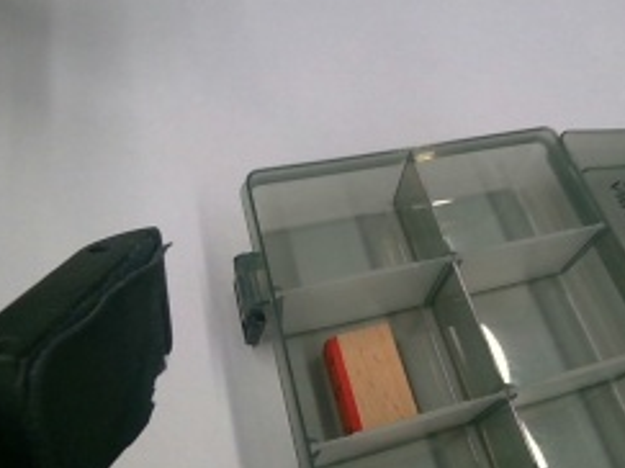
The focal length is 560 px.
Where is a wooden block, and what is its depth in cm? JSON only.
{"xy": [374, 399], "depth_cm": 19.1}
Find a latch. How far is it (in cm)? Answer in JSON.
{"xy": [253, 291], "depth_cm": 18.9}
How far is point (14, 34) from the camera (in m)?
0.278
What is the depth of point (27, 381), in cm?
5.8
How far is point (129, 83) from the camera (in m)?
0.271
